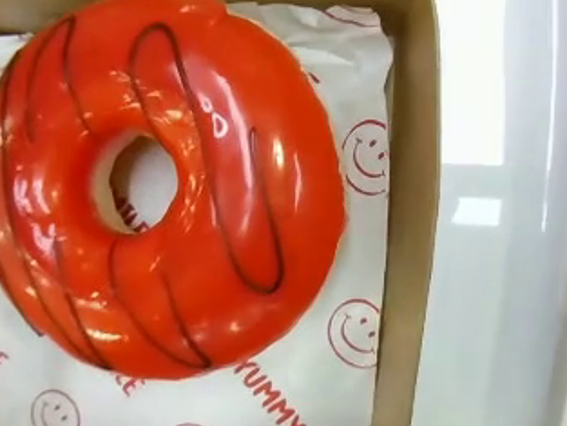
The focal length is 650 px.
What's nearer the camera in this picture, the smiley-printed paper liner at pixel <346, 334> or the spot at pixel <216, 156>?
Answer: The spot at pixel <216, 156>
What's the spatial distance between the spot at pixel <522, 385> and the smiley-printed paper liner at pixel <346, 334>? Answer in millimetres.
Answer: 49 millimetres
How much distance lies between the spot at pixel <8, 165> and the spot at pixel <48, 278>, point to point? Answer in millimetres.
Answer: 28 millimetres
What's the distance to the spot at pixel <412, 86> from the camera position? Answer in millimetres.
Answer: 144 millimetres
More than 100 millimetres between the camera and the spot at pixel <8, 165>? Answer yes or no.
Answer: Yes
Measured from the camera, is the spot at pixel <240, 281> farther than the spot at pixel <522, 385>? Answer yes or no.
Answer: No
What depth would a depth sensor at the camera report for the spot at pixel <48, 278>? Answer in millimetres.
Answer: 145 millimetres
